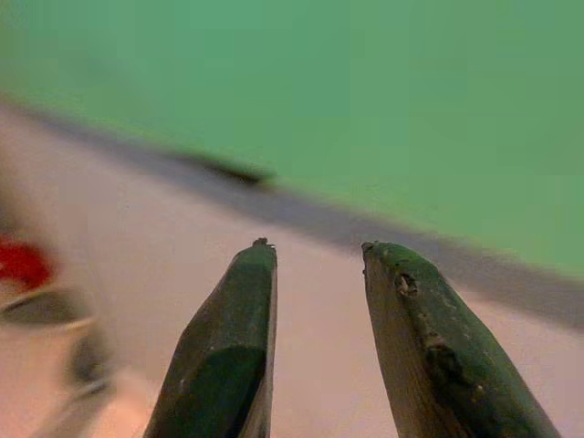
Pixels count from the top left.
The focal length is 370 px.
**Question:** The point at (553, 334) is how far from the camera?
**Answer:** 200 millimeters

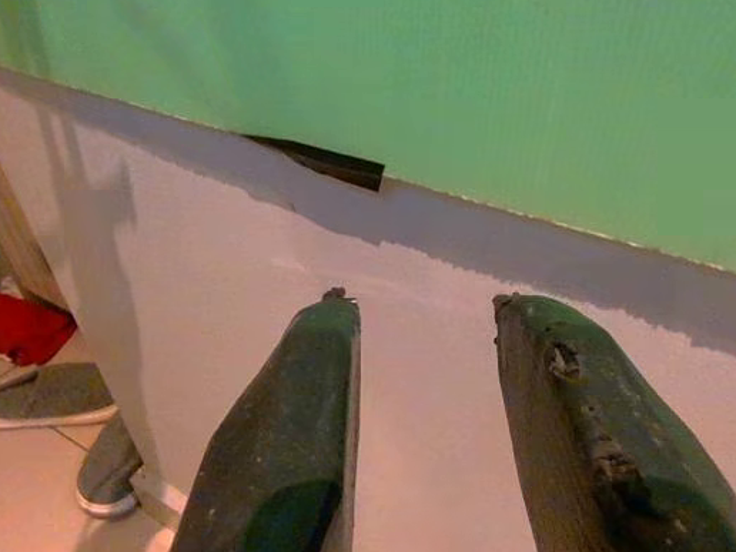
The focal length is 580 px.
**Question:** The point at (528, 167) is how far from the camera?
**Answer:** 208 millimeters

